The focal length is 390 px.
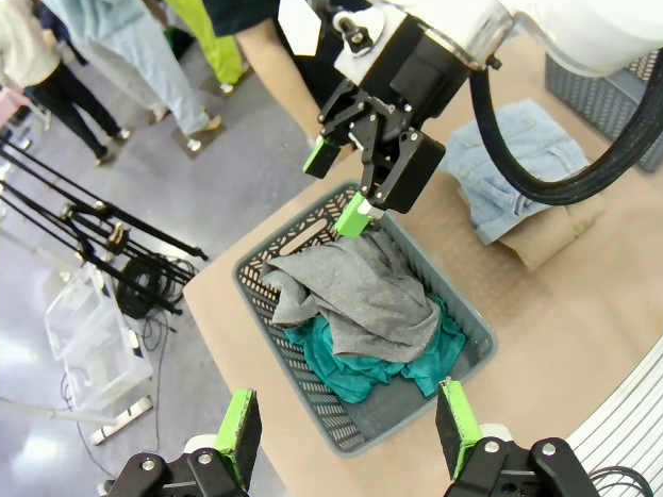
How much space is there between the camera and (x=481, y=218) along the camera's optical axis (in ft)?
1.78

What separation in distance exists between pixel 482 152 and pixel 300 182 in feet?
4.52

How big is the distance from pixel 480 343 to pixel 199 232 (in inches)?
67.26

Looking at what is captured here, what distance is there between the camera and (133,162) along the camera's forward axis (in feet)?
7.76

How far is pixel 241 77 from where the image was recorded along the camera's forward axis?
2.33 m

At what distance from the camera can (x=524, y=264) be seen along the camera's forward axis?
528 millimetres

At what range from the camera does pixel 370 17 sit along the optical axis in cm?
22.8

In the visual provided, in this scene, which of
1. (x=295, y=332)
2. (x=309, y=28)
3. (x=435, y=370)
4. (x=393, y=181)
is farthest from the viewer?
(x=295, y=332)

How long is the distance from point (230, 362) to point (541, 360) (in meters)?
0.48

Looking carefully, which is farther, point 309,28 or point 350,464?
point 350,464

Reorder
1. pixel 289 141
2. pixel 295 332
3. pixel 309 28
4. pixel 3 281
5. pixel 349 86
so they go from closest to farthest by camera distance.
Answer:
pixel 309 28 → pixel 349 86 → pixel 295 332 → pixel 289 141 → pixel 3 281

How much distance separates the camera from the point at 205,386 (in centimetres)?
156.4

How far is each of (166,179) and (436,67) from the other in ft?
7.30

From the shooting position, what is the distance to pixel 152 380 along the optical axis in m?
1.66

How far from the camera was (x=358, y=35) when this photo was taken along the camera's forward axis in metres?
0.23

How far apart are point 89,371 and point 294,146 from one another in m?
1.67

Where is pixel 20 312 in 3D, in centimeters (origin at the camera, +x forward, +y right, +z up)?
(223.6, -237.7, -47.9)

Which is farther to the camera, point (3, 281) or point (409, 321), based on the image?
point (3, 281)

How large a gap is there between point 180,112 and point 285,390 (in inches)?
72.60

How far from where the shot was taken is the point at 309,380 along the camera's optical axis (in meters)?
0.48

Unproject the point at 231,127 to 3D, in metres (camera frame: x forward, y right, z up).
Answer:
(2.154, -0.590, 0.718)

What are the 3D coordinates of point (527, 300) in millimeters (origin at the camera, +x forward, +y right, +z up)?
(507, 284, -75)

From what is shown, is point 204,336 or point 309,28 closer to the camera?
point 309,28
